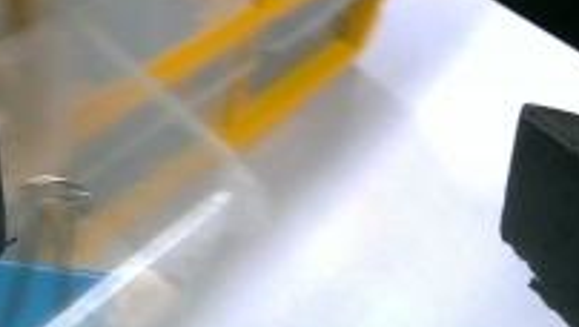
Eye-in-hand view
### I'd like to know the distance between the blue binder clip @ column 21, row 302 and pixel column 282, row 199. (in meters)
Measured in 3D, the distance from the blue binder clip @ column 21, row 302 to pixel column 282, row 199 is 0.22 m.

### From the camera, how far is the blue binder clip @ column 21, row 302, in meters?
The blue binder clip @ column 21, row 302 is at a depth of 0.18 m.

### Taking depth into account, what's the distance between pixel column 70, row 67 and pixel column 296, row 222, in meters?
The distance from pixel column 70, row 67 to pixel column 296, row 222 is 0.23 m.

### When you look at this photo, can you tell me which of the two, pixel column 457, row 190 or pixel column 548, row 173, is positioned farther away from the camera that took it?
Given pixel column 457, row 190 and pixel column 548, row 173, the farther one from the lens is pixel column 457, row 190.

